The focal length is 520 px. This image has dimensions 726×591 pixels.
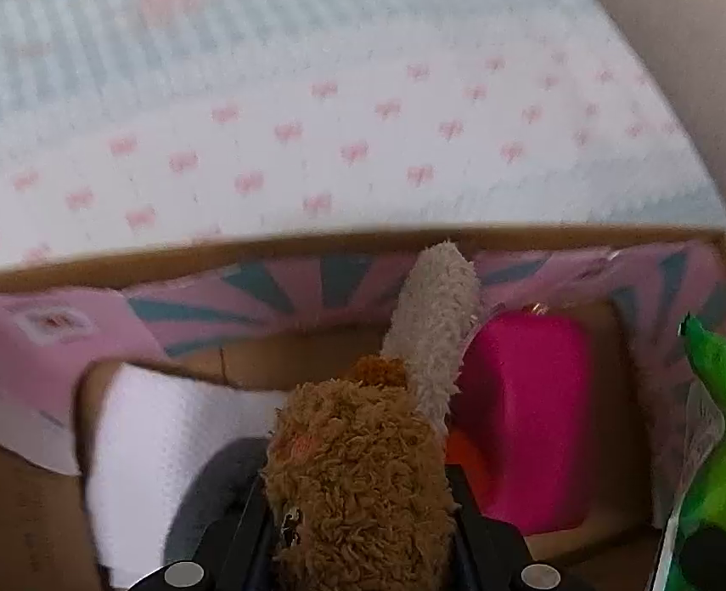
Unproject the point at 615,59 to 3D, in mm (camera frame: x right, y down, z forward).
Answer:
(199, -193, 354)

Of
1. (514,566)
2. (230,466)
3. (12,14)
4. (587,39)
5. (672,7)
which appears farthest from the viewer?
(672,7)

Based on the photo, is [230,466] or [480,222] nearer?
[230,466]

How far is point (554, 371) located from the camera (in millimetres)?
208

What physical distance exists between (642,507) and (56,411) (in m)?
0.298

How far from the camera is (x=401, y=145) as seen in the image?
290mm

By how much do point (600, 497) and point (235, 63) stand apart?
32.1 centimetres

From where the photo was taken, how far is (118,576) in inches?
7.34

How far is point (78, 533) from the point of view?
0.598ft

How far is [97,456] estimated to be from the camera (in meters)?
0.203

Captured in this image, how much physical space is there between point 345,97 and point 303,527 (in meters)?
0.264

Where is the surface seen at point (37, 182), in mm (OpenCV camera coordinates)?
(-181, -68, 249)

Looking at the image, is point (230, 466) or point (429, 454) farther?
point (230, 466)

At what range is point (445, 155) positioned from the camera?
29.3 cm

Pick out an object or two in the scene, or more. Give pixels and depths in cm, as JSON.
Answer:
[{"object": "cardboard box", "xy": [25, 506], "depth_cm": 15.3}, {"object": "brown plush toy", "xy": [360, 506], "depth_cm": 8.4}]

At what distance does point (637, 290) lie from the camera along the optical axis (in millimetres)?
243

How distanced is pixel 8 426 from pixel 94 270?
0.072 metres

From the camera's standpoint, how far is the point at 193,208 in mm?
260
